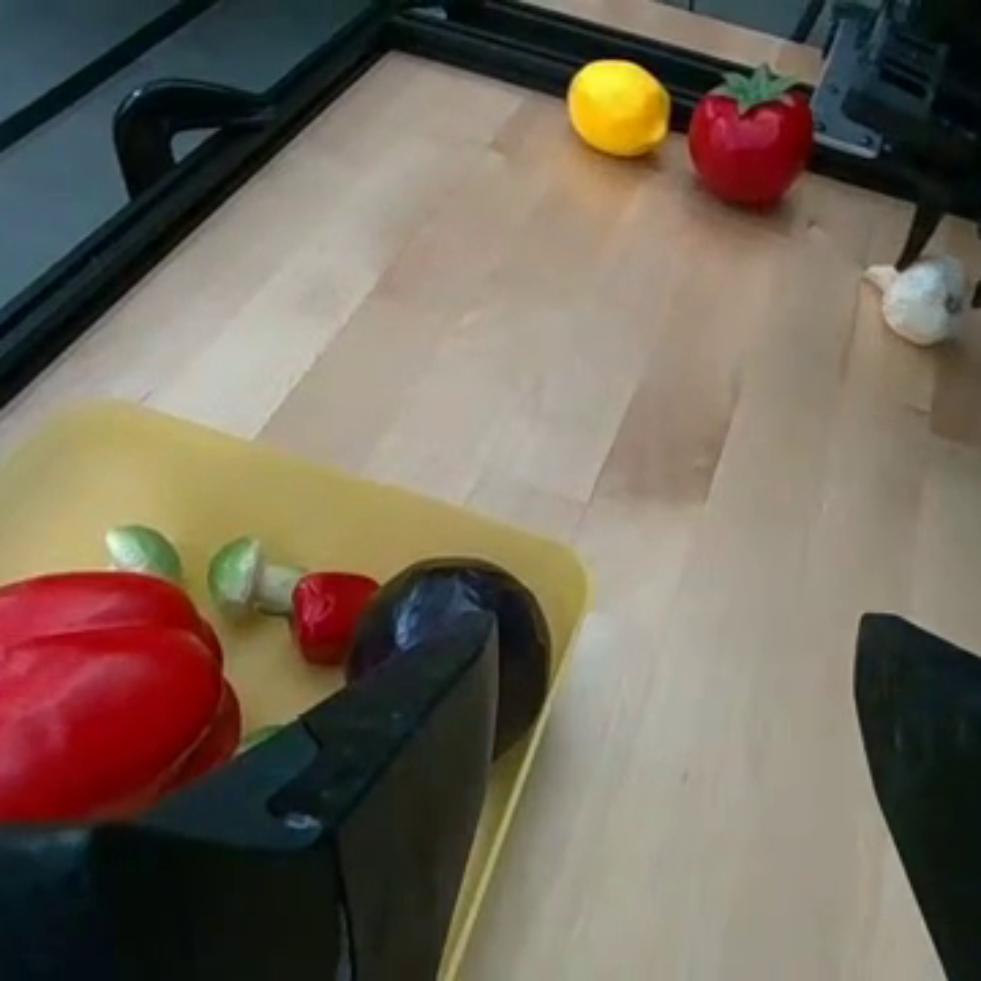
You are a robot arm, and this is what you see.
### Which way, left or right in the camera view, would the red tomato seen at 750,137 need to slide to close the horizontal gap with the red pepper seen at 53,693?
left

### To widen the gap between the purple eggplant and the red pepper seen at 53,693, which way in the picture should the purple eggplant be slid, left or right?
right

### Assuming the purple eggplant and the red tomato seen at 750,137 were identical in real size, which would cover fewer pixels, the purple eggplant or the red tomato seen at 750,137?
the red tomato

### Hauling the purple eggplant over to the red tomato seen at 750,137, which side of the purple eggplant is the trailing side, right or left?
left

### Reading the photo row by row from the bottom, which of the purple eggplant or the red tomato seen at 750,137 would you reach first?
the purple eggplant

